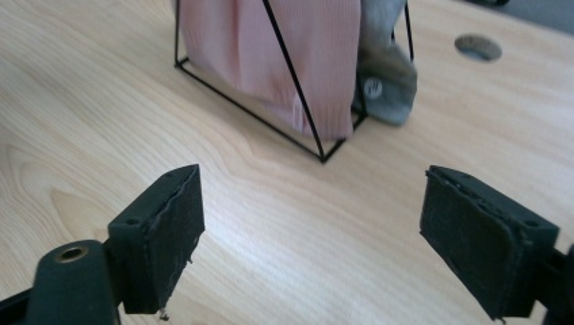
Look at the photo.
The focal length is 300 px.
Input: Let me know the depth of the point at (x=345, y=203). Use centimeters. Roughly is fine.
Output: ~22 cm.
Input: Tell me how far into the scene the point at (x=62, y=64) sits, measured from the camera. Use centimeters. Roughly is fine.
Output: ~31 cm.
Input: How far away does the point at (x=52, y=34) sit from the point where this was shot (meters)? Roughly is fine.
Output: ~0.34 m.
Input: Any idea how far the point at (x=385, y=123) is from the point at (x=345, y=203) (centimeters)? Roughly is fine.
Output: ~9 cm.
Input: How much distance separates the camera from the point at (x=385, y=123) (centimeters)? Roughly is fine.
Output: ~26 cm.
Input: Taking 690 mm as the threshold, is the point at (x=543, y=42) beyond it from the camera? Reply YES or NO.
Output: NO.
